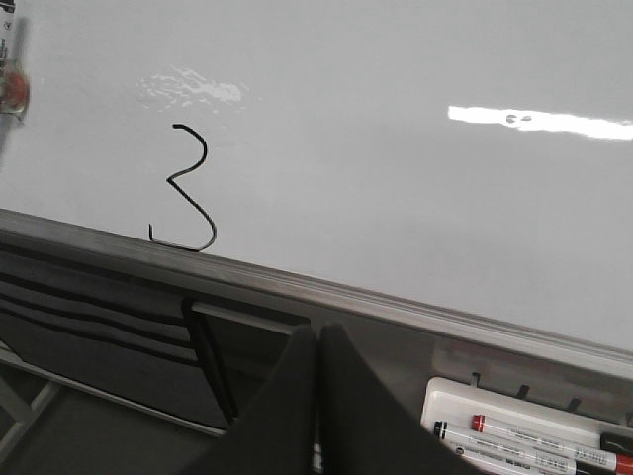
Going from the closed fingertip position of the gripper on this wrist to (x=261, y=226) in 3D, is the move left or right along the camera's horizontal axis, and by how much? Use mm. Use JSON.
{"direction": "left", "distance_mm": 45}

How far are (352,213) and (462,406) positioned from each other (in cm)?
21.9

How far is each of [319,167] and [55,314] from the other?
44.1 cm

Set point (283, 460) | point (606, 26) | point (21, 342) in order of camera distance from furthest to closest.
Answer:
point (21, 342) > point (606, 26) > point (283, 460)

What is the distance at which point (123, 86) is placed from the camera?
382 millimetres

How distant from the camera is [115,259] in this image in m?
0.41

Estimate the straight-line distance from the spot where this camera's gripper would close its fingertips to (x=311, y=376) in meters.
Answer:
0.03

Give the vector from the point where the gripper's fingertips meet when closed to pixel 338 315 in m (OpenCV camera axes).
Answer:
(0.013, 0.035, 0.249)

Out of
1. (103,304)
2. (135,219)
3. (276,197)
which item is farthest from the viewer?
(103,304)

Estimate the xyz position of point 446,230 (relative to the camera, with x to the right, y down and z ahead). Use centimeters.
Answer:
(8.3, 0.2, 32.0)

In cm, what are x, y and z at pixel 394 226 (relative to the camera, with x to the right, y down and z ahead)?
(5.0, -0.1, 33.1)

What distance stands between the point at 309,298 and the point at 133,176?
0.575 feet

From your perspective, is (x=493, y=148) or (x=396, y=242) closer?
(x=493, y=148)

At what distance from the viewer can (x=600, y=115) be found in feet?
0.91

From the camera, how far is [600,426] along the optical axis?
407 millimetres

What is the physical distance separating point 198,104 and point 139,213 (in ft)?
0.34

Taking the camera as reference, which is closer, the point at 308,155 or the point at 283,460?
the point at 283,460

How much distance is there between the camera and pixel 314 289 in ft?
1.17

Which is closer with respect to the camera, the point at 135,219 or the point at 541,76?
the point at 541,76

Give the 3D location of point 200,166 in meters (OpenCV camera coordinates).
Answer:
(-0.093, -0.046, 0.372)

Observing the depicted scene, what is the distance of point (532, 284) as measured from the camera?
0.31 m

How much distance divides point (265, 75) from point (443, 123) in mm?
128

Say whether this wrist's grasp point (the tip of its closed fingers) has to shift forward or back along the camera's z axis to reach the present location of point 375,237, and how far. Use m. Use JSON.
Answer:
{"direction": "forward", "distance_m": 0.219}

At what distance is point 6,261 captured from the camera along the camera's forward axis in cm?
56.7

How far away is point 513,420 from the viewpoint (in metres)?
0.42

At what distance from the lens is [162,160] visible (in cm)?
38.3

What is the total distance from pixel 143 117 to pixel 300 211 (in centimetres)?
14.7
